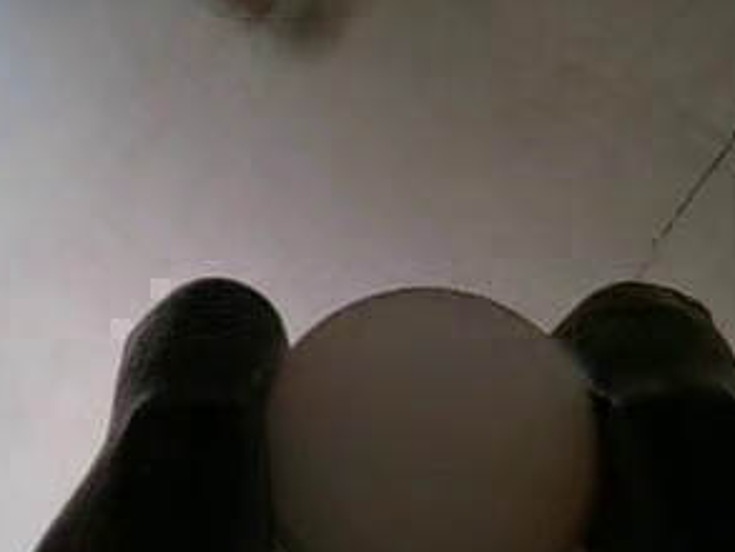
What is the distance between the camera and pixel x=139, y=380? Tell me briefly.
About 0.081 metres.
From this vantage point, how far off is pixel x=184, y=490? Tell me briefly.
0.067 metres.
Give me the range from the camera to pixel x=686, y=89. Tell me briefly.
Maybe 0.581 metres.
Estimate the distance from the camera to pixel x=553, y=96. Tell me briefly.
Depth: 0.597 metres.
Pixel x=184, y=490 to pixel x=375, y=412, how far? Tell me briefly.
Around 0.020 metres, point to point.
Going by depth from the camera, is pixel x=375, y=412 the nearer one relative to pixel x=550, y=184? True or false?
True
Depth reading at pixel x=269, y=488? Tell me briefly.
Somewhere near 0.080 metres.
